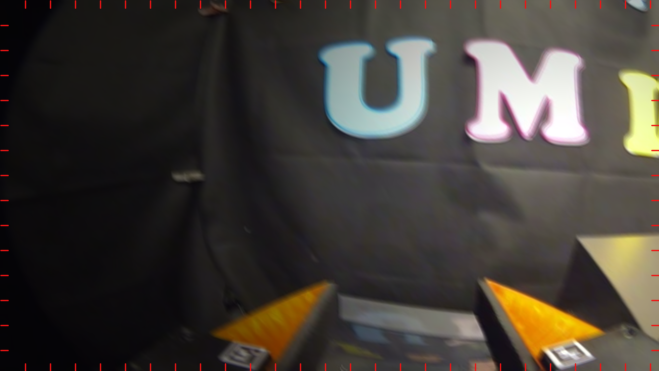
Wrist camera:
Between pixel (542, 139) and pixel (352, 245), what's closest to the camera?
Pretty sure it's pixel (542, 139).

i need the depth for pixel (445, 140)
The depth is 67.9 cm.

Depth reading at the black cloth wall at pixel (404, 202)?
Close to 74.3 cm.

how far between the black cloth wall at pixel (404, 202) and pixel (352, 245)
The distance is about 21.9 cm.

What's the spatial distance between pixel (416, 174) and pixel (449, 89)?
Just about 28.1 cm.

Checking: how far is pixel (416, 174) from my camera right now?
Around 72.2 cm.

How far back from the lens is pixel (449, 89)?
I'd say 65.4 cm.

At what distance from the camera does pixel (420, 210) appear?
Roughly 72.7 cm.

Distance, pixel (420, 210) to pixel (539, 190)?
My estimate is 33.7 cm.

